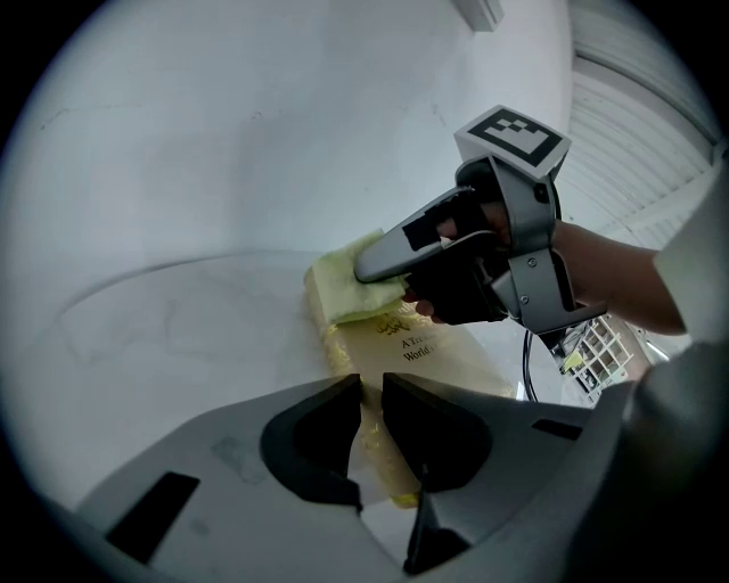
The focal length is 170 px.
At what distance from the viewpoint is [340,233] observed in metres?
0.293

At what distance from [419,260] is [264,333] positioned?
0.147 m

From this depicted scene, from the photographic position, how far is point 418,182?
0.312 m

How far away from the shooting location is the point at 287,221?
22.2cm

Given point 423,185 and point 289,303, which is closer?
point 289,303

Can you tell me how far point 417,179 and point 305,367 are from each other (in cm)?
37.0

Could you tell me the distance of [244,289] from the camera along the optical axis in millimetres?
166

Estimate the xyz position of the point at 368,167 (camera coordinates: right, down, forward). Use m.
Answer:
(0.002, -0.193, 0.234)

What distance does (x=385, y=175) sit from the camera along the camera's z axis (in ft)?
0.857

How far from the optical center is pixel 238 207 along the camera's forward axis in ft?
0.552

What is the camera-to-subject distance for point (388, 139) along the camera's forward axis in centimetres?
21.5

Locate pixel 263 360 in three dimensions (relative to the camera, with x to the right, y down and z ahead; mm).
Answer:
(-86, 58, 125)

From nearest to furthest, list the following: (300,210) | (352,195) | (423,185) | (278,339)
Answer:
(278,339), (300,210), (352,195), (423,185)

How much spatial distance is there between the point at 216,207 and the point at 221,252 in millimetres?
60

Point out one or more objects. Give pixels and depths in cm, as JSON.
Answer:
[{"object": "book", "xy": [428, 349], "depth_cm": 15.0}, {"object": "cloth", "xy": [345, 282], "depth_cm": 15.1}]

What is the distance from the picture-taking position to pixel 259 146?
0.137 m

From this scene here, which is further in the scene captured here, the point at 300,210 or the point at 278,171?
the point at 300,210

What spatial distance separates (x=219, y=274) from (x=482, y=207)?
26.0 cm
